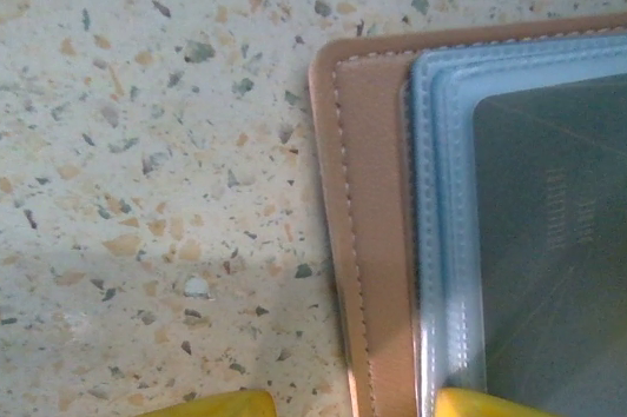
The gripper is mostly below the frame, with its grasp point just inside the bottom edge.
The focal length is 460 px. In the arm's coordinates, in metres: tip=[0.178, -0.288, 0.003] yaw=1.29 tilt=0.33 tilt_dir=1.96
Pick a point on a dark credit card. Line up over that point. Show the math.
Dark credit card: pixel (591, 231)
Where the gripper would land: (349, 410)
Offset right in the picture ≈ 0.045 m
Offset up in the picture ≈ 0.037 m
Picture right, in the arm's axes = (cos(yaw), sin(yaw)) = (cos(1.29), sin(1.29)) = (0.277, 0.961)
Picture up, in the arm's axes = (-sin(yaw), cos(yaw)) = (-0.961, 0.277)
Move = offset right × picture right + offset up × picture up = 0.045 × (0.277, 0.961) + 0.037 × (-0.961, 0.277) = (-0.023, 0.053) m
Goal = tip + move = (0.178, -0.288) + (-0.023, 0.053) = (0.155, -0.235) m
Distance to move = √((-0.023)² + 0.053²) = 0.058 m
Lined up to begin with (within 0.02 m)? 0.058 ≥ 0.02, so no
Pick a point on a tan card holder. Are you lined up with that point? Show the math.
Tan card holder: pixel (373, 231)
Where the gripper would land: (349, 410)
Offset right in the picture ≈ 0.003 m
Offset up in the picture ≈ 0.038 m
Picture right, in the arm's axes = (cos(yaw), sin(yaw)) = (cos(1.29), sin(1.29)) = (0.277, 0.961)
Picture up, in the arm's axes = (-sin(yaw), cos(yaw)) = (-0.961, 0.277)
Move = offset right × picture right + offset up × picture up = 0.003 × (0.277, 0.961) + 0.038 × (-0.961, 0.277) = (-0.036, 0.013) m
Goal = tip + move = (0.178, -0.288) + (-0.036, 0.013) = (0.142, -0.275) m
Distance to move = √((-0.036)² + 0.013²) = 0.038 m
Lined up (within 0.02 m)? 0.038 ≥ 0.02, so no
